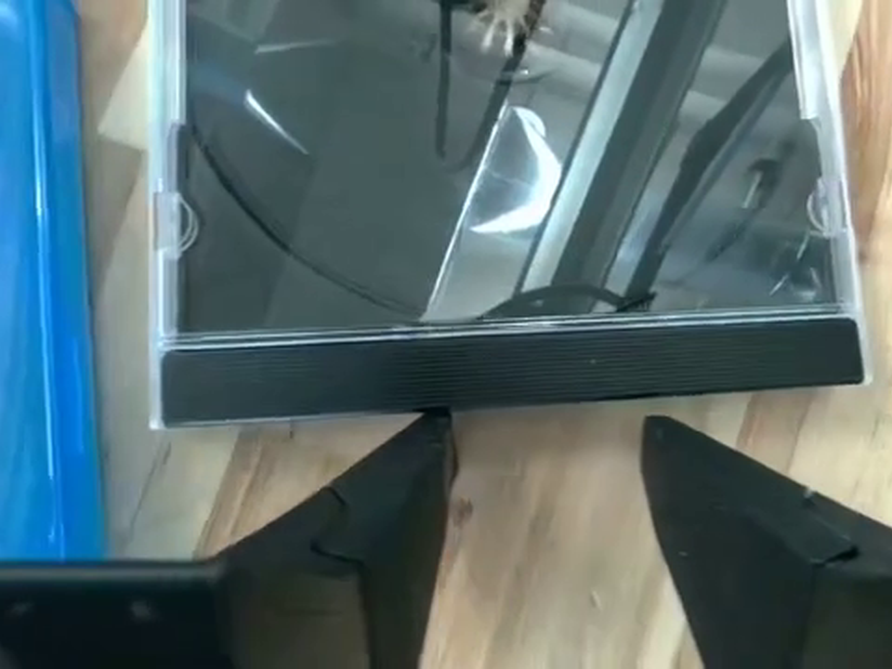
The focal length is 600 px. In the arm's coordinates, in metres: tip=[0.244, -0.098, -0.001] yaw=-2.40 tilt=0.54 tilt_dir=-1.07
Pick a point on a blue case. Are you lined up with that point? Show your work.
Blue case: pixel (0, 445)
Where the gripper would land: (558, 446)
Offset right in the picture ≈ -0.088 m
Offset up in the picture ≈ 0.000 m
Picture right, in the arm's axes = (cos(yaw), sin(yaw)) = (cos(-2.40), sin(-2.40)) = (-0.737, -0.675)
Picture up, in the arm's axes = (-sin(yaw), cos(yaw)) = (0.675, -0.737)
Move = offset right * picture right + offset up * picture up = -0.088 * (-0.737, -0.675) + 0.000 * (0.675, -0.737) = (0.065, 0.059) m
Goal = tip + move = (0.244, -0.098) + (0.065, 0.059) = (0.309, -0.039) m
Length of the move = sqrt(0.065^2 + 0.059^2) = 0.088 m
Lined up (within 0.02 m)? 0.088 >= 0.02, so no
